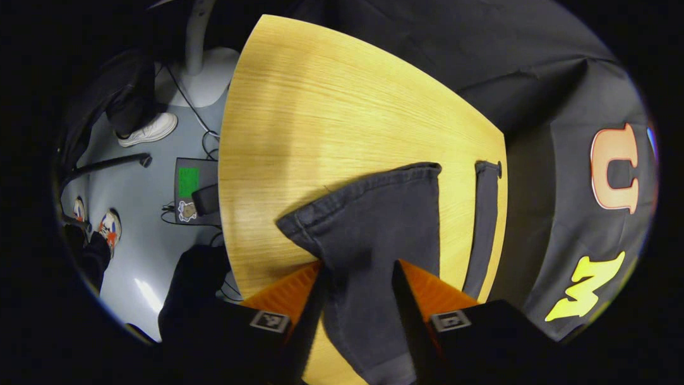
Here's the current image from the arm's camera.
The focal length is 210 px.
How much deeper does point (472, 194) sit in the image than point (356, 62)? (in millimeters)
141 millimetres.
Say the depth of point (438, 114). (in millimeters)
247 millimetres.
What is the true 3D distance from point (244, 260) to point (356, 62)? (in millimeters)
222 millimetres.
